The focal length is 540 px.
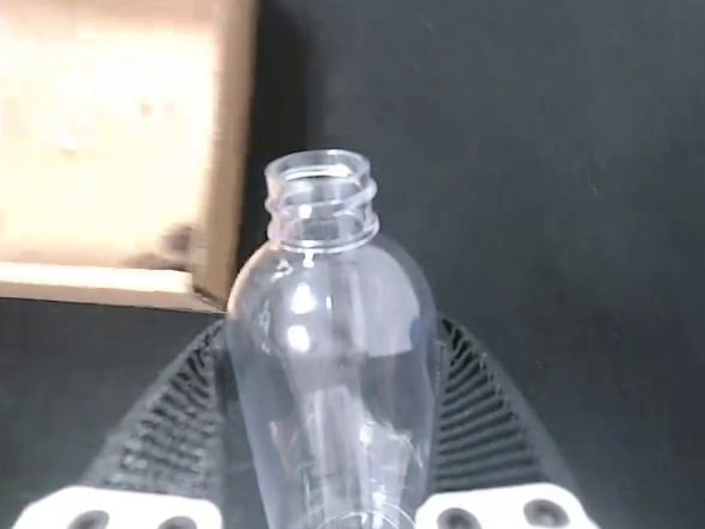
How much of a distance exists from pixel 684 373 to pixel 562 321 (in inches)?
1.96

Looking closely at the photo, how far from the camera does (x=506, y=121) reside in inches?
9.26

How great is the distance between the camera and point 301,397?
11.1cm

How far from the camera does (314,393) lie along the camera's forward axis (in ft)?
0.364

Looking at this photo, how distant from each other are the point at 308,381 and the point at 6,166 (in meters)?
0.200

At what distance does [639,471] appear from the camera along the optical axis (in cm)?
20.5

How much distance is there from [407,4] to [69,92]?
15.7 centimetres

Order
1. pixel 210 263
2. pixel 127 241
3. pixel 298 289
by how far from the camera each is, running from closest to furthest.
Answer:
pixel 298 289
pixel 210 263
pixel 127 241

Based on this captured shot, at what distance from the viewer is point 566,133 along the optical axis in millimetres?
233

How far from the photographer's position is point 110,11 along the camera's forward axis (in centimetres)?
24.9

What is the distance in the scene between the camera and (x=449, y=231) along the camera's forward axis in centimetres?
22.6

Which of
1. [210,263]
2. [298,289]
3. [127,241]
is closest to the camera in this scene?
[298,289]

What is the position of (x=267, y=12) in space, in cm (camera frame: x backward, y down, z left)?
(-25.0, -11.6, 3.9)

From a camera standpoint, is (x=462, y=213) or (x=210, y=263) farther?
(x=462, y=213)

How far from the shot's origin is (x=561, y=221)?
226 millimetres

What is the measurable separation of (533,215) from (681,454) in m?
0.107

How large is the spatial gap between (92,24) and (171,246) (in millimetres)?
113

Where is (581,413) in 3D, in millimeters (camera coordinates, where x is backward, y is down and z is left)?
(-210, 58, -89)

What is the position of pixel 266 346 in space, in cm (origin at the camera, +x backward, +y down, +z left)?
(-11.2, 1.7, 1.8)

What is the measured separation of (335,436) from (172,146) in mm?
166

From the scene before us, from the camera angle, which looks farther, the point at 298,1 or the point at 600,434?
the point at 298,1

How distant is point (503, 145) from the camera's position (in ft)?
0.765
